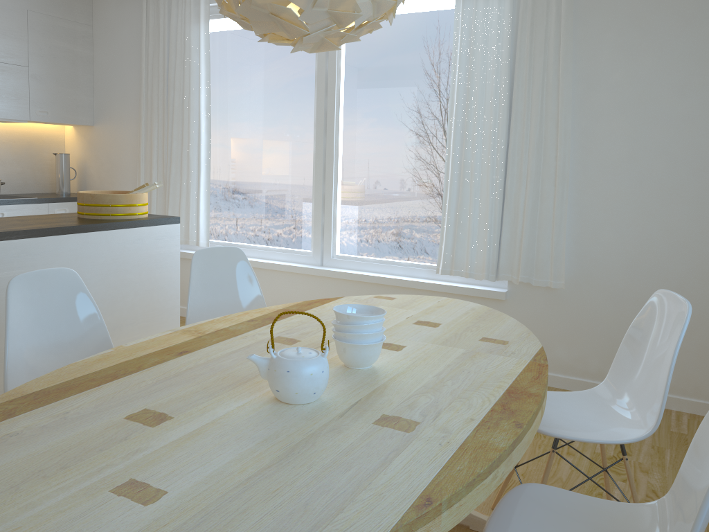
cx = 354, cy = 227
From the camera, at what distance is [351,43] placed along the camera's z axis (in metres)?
4.23

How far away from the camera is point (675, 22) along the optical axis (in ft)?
10.6

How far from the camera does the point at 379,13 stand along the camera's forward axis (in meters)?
1.58

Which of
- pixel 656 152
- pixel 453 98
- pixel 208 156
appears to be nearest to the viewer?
pixel 656 152

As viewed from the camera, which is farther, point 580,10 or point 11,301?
point 580,10

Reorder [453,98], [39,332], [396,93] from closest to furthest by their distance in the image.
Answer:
[39,332] → [453,98] → [396,93]

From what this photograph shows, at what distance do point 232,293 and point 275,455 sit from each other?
166cm

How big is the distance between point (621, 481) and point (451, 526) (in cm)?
186

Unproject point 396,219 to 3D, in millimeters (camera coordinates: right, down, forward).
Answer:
(285, -55, 4166)

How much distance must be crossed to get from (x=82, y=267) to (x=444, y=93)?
2374 millimetres

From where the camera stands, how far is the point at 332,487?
1069 mm

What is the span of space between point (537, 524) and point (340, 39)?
51.1 inches

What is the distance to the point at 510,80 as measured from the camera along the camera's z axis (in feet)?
11.8

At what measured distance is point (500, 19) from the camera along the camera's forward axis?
358cm

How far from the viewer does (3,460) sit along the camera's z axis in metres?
1.13

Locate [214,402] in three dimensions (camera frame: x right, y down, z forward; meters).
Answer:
(-0.32, 0.41, 1.43)

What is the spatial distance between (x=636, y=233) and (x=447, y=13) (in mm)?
1765

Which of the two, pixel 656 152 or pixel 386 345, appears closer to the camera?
pixel 386 345

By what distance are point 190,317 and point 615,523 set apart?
69.7 inches

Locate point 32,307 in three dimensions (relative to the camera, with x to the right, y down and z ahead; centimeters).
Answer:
(-107, 27, 204)

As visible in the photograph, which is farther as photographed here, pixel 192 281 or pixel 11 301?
pixel 192 281

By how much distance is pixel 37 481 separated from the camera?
106 centimetres

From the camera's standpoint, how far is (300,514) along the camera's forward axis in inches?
38.7
